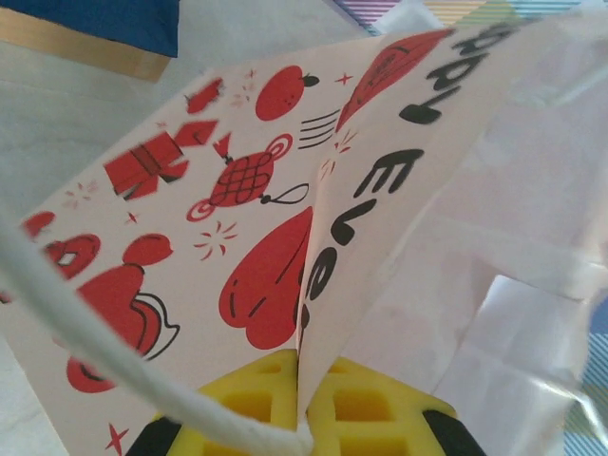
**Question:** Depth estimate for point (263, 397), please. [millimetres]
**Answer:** 70 mm

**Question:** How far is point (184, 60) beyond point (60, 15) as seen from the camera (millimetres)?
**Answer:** 112 mm

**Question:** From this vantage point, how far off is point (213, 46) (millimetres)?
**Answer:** 436 mm

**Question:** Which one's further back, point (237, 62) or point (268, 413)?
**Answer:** point (237, 62)

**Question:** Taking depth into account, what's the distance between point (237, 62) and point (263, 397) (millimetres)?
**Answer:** 455 mm

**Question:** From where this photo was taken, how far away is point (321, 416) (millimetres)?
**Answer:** 62 mm

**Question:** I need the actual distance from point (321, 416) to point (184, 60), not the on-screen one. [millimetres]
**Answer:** 433 mm

